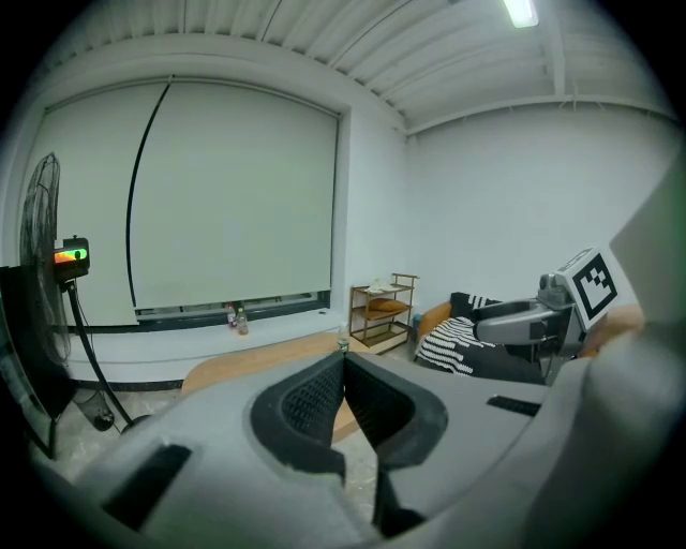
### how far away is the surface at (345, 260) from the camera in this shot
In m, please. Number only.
1.485

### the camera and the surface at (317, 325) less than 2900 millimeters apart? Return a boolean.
true

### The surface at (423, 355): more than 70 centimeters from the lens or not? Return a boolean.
true

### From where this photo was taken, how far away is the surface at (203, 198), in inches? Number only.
34.9

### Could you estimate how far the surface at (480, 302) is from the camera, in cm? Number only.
137.4

